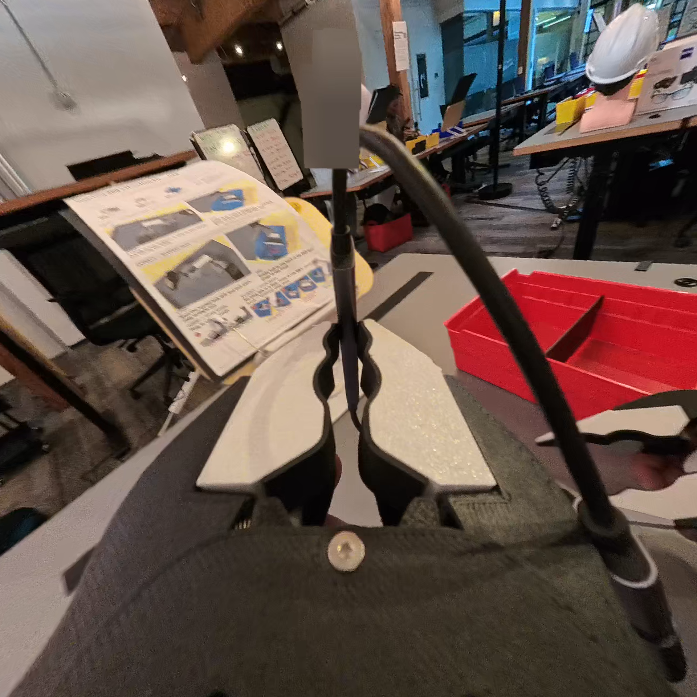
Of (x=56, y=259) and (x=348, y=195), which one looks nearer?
(x=56, y=259)

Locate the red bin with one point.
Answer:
(501, 347)

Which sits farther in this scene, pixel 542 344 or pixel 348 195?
pixel 348 195

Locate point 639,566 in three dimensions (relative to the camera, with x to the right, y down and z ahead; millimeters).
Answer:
(61, 46, 62)

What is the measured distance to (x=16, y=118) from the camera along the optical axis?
2.851m

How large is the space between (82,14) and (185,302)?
4.930m

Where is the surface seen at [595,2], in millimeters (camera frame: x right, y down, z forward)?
(4162, -5823, 4919)

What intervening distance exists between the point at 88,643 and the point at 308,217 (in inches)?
22.86

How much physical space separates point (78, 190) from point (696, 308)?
1807 mm

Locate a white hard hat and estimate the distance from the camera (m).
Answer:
[618,49], 1.135 m

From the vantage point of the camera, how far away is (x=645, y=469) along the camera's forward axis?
0.248 metres

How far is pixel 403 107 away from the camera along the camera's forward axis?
3928 millimetres

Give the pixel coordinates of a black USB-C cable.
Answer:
[486,286]

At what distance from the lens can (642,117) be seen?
1319mm

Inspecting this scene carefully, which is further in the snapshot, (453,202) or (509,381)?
(453,202)

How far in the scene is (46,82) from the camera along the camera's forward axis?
293.9 centimetres

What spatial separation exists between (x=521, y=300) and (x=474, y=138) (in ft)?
12.822

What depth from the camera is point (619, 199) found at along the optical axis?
2190 mm

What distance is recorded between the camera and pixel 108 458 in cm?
161.3

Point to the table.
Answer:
[452,271]

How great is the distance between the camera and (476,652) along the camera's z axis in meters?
0.039
